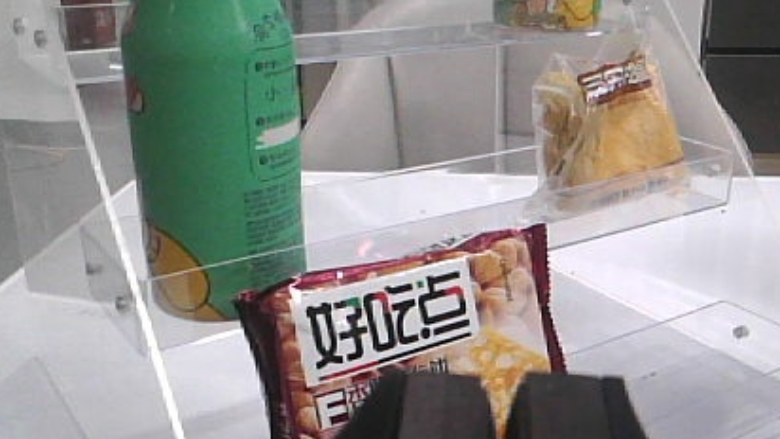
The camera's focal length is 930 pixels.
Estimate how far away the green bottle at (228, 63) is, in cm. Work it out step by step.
Physical size ≈ 6.3 cm
Edges: (124, 73), (293, 58)
Size in the image = √((293 − 124)² + (73 − 58)²) = 170 px
Depth = focal length × physical size ÷ size in the image = 930 × 6.3 ÷ 170 = 34.5 cm
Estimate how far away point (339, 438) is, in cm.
9.7
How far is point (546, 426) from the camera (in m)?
0.100
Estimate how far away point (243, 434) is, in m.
0.483
